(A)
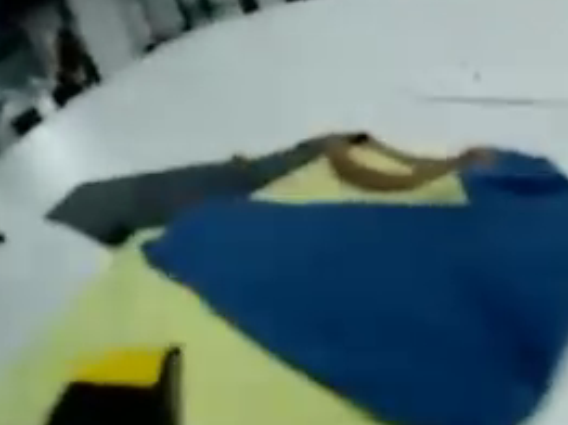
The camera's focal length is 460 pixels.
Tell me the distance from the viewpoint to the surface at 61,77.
About 503.7 cm
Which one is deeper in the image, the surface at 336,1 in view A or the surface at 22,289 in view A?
The surface at 336,1 in view A
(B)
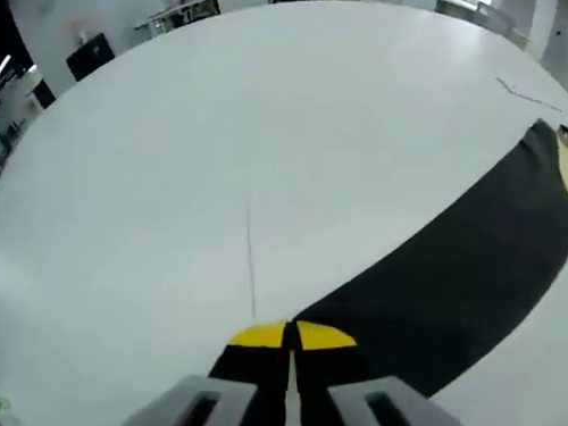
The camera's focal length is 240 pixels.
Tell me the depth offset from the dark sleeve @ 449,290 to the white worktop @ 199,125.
About 11.1 cm
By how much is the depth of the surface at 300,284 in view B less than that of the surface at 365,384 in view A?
5.0 cm
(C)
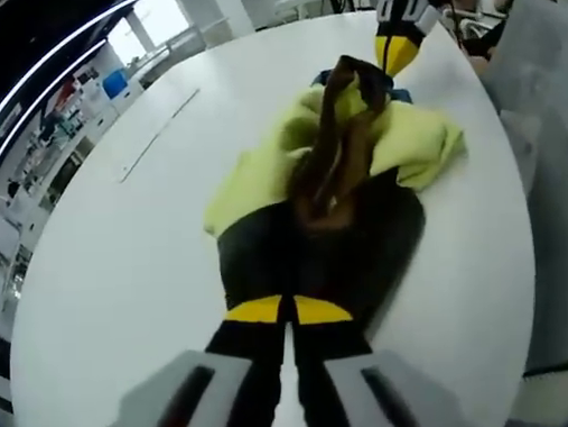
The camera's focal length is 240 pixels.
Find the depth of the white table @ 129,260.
About 25.0 cm
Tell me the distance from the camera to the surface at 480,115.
About 17.8 cm
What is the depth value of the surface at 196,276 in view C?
About 20.1 cm
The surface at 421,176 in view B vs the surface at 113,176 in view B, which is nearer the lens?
The surface at 421,176 in view B
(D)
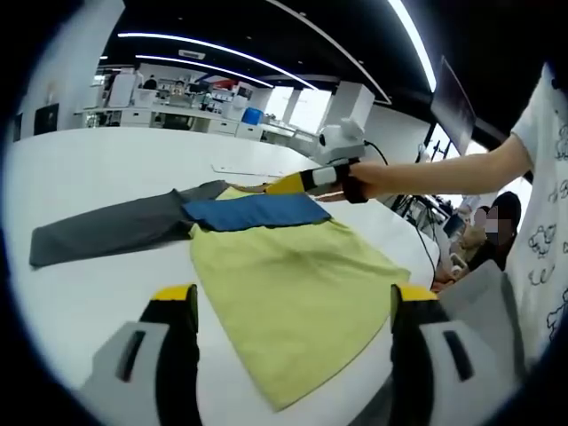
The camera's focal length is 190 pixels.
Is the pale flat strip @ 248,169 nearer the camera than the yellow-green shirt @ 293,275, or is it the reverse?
The yellow-green shirt
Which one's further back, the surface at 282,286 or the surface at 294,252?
The surface at 294,252
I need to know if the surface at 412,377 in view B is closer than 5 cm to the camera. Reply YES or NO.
NO
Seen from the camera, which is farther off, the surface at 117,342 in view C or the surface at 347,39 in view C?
The surface at 347,39 in view C
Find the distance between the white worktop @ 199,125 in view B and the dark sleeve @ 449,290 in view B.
About 26.3 cm
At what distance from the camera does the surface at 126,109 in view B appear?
About 29.5 cm
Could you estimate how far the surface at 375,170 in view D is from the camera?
About 29.6 cm
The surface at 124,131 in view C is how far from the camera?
About 60.2 cm
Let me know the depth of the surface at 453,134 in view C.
About 15.3 cm
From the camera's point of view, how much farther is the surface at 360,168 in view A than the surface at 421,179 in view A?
About 4.3 cm
